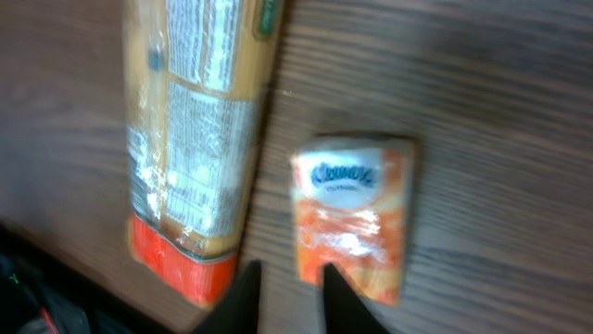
Centering the claw on the small packet near (350, 168) means moving it 0.9 inches right and 0.8 inches up.
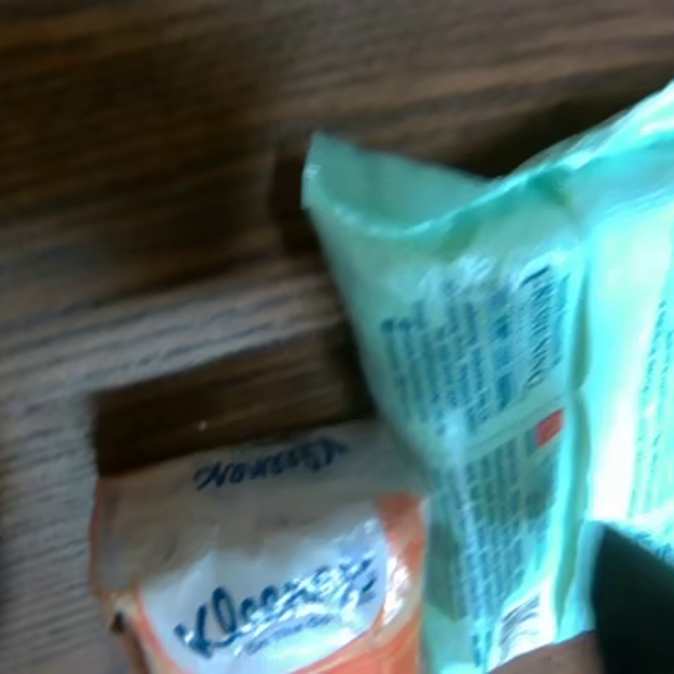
Centering the claw on the mint-green wipes packet means moving it 1.6 inches right and 1.7 inches up.
